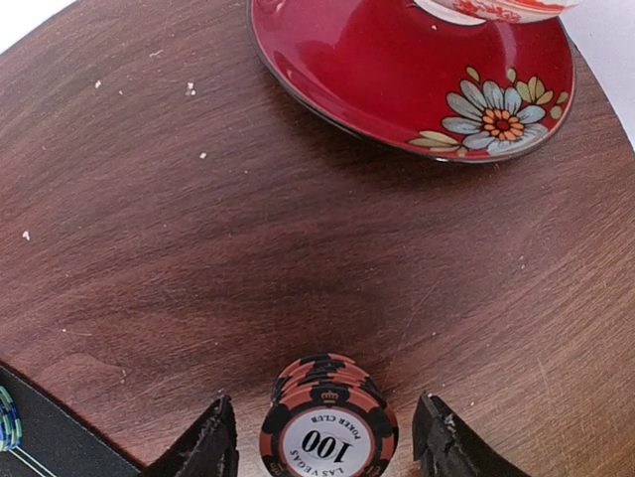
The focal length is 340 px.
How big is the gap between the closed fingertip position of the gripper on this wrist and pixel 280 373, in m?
0.030

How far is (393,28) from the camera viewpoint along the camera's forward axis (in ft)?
0.440

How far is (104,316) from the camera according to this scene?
120 mm

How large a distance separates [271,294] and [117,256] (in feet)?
0.226

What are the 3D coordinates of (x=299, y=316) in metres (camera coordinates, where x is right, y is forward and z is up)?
(-0.009, 0.121, -0.029)

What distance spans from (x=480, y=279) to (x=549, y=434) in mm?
85

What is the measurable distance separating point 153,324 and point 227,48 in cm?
12.8

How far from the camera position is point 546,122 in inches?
4.53

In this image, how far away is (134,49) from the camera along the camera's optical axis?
14.1 centimetres

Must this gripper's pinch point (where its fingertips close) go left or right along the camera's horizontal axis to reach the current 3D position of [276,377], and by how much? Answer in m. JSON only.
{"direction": "left", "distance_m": 0.019}

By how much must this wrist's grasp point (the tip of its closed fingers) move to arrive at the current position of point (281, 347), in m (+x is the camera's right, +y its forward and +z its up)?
(-0.017, 0.027, 0.014)

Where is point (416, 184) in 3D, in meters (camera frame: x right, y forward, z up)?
(0.037, 0.129, 0.021)

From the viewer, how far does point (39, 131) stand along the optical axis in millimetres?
134

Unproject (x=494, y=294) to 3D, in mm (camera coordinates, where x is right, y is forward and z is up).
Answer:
(69, 122, -23)

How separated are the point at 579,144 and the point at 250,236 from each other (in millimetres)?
166

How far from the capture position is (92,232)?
12.6 centimetres

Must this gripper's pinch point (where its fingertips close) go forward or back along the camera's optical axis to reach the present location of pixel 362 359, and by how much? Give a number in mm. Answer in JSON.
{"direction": "forward", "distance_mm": 26}

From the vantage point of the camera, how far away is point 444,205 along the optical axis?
0.128 meters

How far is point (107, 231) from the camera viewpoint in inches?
4.95

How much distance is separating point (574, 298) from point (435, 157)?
95mm

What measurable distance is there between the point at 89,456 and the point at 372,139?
0.184 metres

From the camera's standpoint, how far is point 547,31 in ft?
0.402
